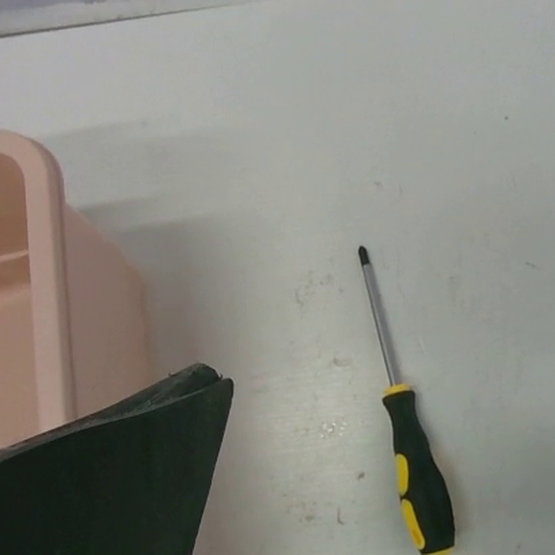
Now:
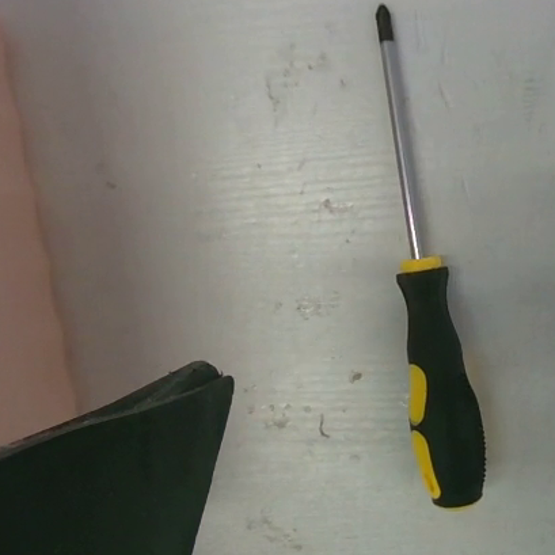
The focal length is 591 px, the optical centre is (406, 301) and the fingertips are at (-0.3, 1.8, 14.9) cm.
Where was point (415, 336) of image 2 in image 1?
[397, 435]
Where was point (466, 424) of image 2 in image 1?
[437, 489]
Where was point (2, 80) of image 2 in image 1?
[139, 303]
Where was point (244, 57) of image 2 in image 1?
[282, 280]
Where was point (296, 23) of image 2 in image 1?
[312, 260]
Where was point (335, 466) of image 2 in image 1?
[350, 546]
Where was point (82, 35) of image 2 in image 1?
[185, 276]
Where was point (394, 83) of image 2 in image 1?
[371, 287]
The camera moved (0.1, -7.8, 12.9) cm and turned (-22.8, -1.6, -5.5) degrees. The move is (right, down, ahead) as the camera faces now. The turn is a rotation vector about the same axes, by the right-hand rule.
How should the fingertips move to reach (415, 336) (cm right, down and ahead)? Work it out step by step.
Match in image 1: (397, 435)
Lens distortion: small
Without the rotation = (397, 435) rotated by (22.8, 1.6, 5.5) degrees = (412, 196)
Disparity in y = 196 - 336 = -140 px
Pixels from centre = 196 - 301 = -105 px
Depth = (focal length * move down - pixels from centre * move ahead) / disparity = (591 * (-7.8) - (-105) * 12.9) / (-140) = (-4609.8 - (-1354.5)) / (-140) = -3255.3 / (-140) = 23.3 cm
Right of the camera = (x - centre x) * depth / focal length = (415 - 406) * 23.3 / 591 = 0.4 cm
Down from the camera = (y - centre y) * depth / focal length = (336 - 301) * 23.3 / 591 = 1.4 cm
Offset = (right, down, depth) - fingertips = (0.4, 1.4, 23.3) - (-0.3, 1.8, 14.9) = (0.7, -0.4, 8.4) cm
Would closing now pinch that exact spot? no
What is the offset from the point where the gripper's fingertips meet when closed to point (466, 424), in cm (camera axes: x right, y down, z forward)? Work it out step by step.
Match in image 1: (437, 489)
Lens distortion: small
Without the rotation = (437, 489) rotated by (22.8, 1.6, 5.5) degrees = (446, 251)
Disparity in y = 251 - 424 = -173 px
Pixels from centre = 251 - 301 = -50 px
Depth = (focal length * move down - pixels from centre * move ahead) / disparity = (591 * (-7.8) - (-50) * 12.9) / (-173) = (-4609.8 - (-645)) / (-173) = -3964.8 / (-173) = 22.9 cm
Right of the camera = (x - centre x) * depth / focal length = (466 - 406) * 22.9 / 591 = 2.3 cm
Down from the camera = (y - centre y) * depth / focal length = (424 - 301) * 22.9 / 591 = 4.8 cm
Offset = (right, down, depth) - fingertips = (2.3, 4.8, 22.9) - (-0.3, 1.8, 14.9) = (2.6, 3.0, 8.0) cm
Would closing now pinch that exact spot? no
